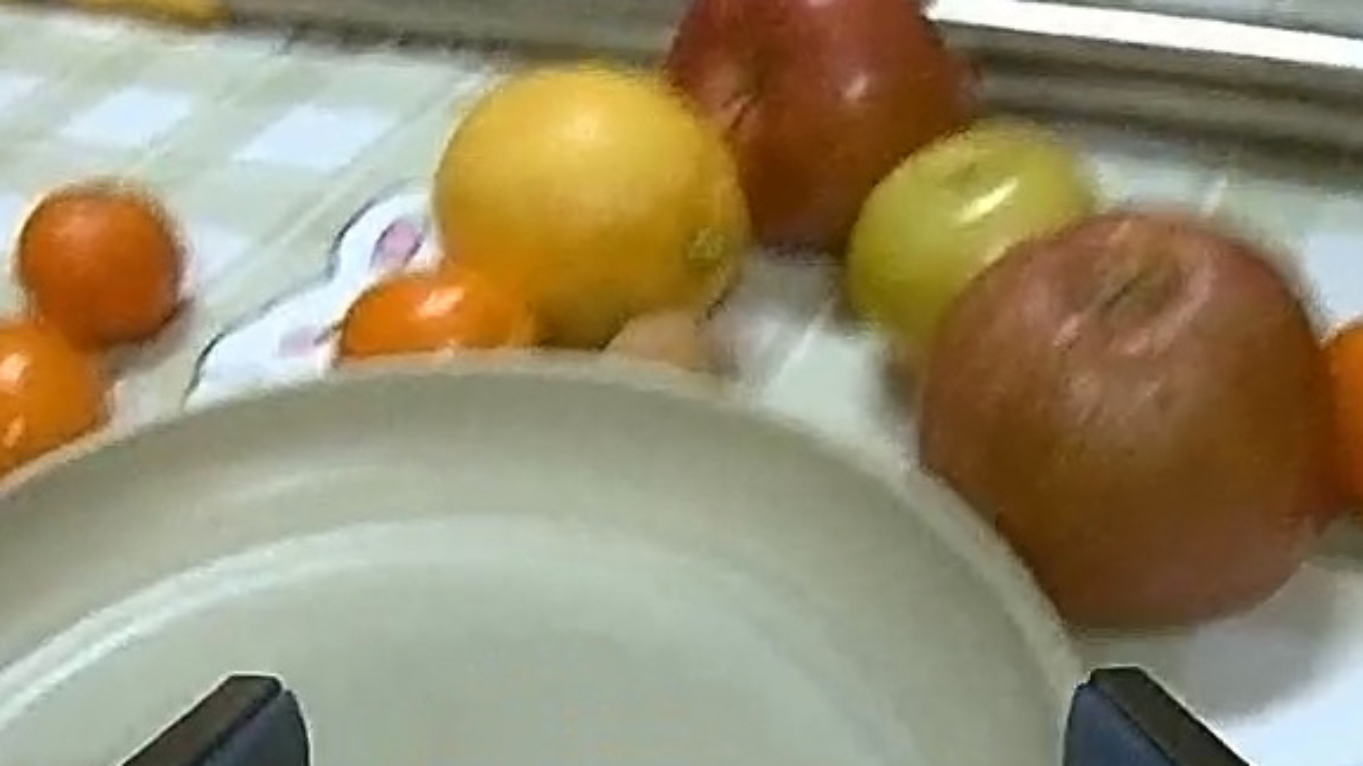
**To wedge a folded napkin into the gap between the dark apple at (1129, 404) and the lemon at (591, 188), which side of the lemon should it go against, from the camera's view: left or right? Answer in JSON.**
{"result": "right"}

**Tap the dark apple on its side farthest from the lemon. Does it scoot right or left as the camera sees it? Answer in JSON.**
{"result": "left"}

